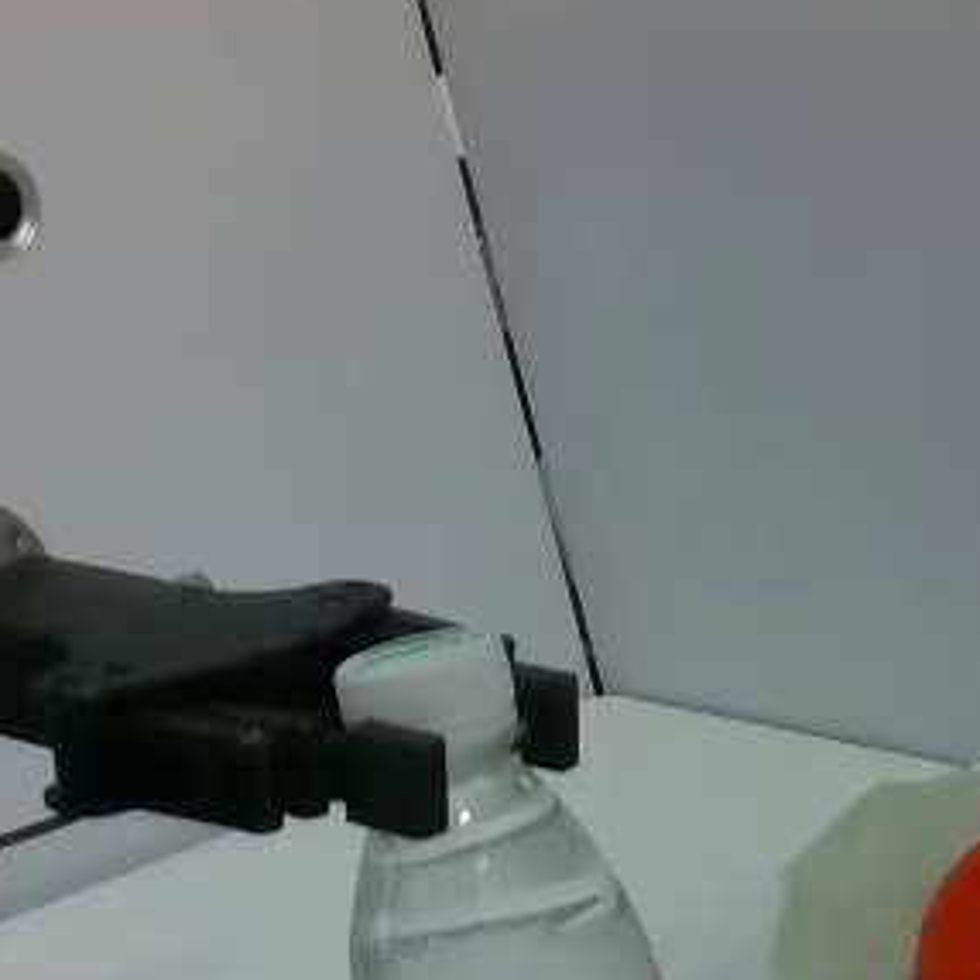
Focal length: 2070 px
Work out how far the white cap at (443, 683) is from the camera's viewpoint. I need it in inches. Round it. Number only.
14

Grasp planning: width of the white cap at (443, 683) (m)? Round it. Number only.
0.02

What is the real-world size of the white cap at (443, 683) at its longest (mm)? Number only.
31

